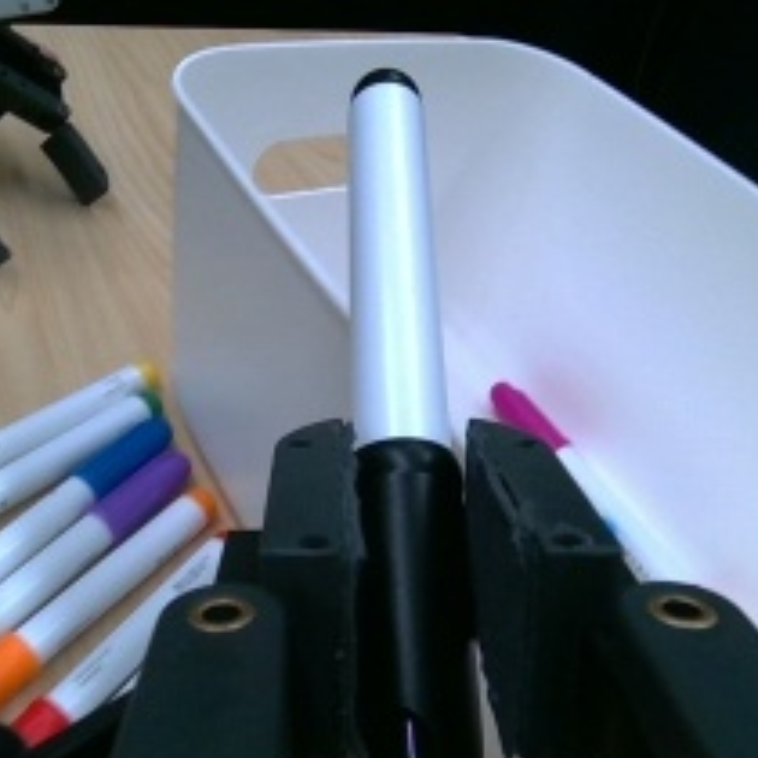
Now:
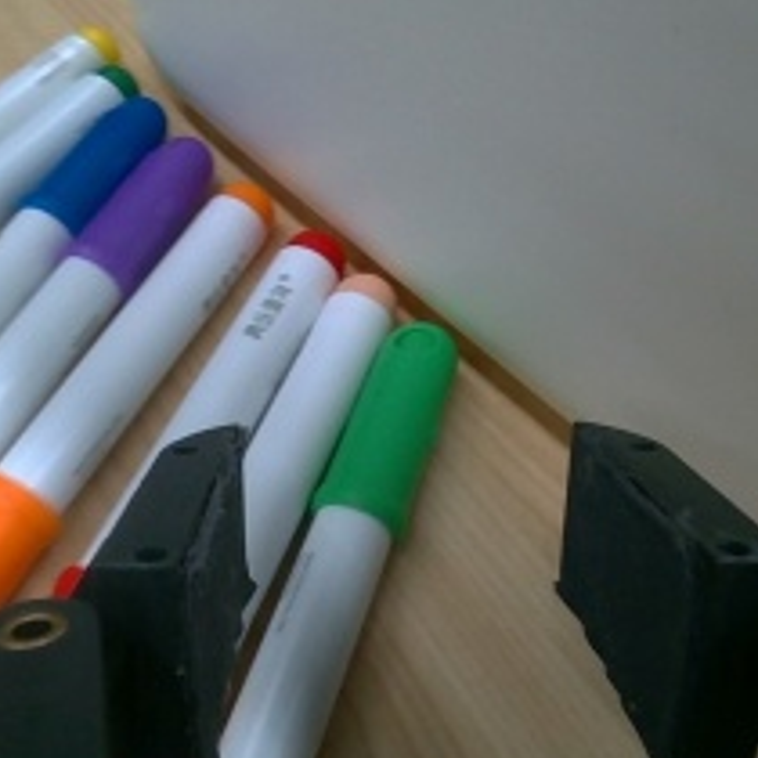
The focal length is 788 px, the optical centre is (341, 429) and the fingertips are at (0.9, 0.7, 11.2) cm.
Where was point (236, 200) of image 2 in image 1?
[194, 501]
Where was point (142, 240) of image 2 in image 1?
[134, 512]
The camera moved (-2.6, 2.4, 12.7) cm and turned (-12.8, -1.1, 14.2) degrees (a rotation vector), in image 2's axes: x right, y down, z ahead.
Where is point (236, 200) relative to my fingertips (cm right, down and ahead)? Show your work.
In image 1: (194, 501)
Lens distortion: small
Corrected for the turn = (194, 501) rotated by (12.8, 1.1, -14.2) degrees = (210, 358)
Parallax in y = 358 - 200 = 158 px
Pixels from centre = 358 - 429 = -71 px
Depth = (focal length · move down - pixels from centre · move ahead) / parallax = (788 · 2.4 - (-71) · 12.7) / 158 = (1891.2 - (-901.7)) / 158 = 2792.9 / 158 = 17.7 cm
Right of the camera = (x - centre x) · depth / focal length = (236 - 341) · 17.7 / 788 = -2.4 cm
Down from the camera = (y - centre y) · depth / focal length = (200 - 429) · 17.7 / 788 = -5.1 cm
From the fingertips = (right, down, depth) - fingertips = (-2.4, -5.1, 17.7) - (0.9, 0.7, 11.2) = (-3.3, -5.8, 6.5) cm
Would closing now pinch that exact spot? no
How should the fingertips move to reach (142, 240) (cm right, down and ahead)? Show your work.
In image 1: (134, 512)
Lens distortion: small
Corrected for the turn = (134, 512) rotated by (12.8, 1.1, -14.2) degrees = (156, 383)
Parallax in y = 383 - 240 = 143 px
Pixels from centre = 383 - 429 = -46 px
Depth = (focal length · move down - pixels from centre · move ahead) / parallax = (788 · 2.4 - (-46) · 12.7) / 143 = (1891.2 - (-584.2)) / 143 = 2475.4 / 143 = 17.3 cm
Right of the camera = (x - centre x) · depth / focal length = (142 - 341) · 17.3 / 788 = -4.4 cm
Down from the camera = (y - centre y) · depth / focal length = (240 - 429) · 17.3 / 788 = -4.1 cm
From the fingertips = (right, down, depth) - fingertips = (-4.4, -4.1, 17.3) - (0.9, 0.7, 11.2) = (-5.3, -4.8, 6.1) cm
Would closing now pinch that exact spot? no
